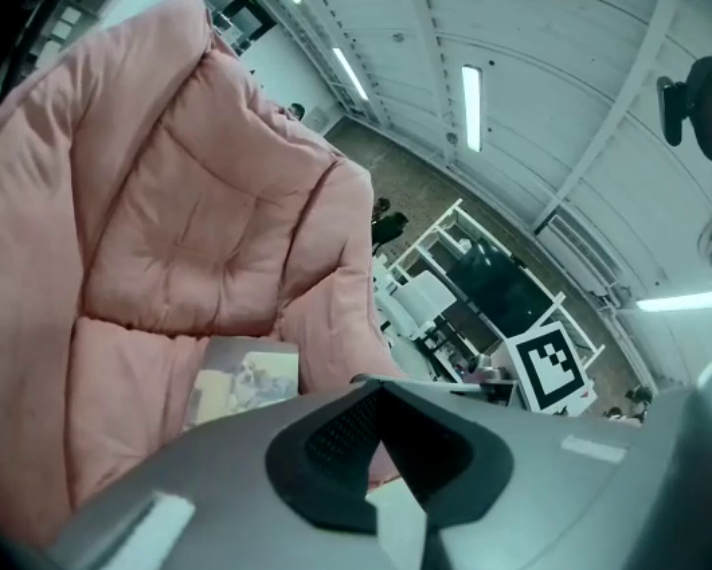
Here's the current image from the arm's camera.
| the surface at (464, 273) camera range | 254 cm |
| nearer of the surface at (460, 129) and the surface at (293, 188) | the surface at (293, 188) |
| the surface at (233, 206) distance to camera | 36 cm |
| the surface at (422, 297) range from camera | 198 cm |
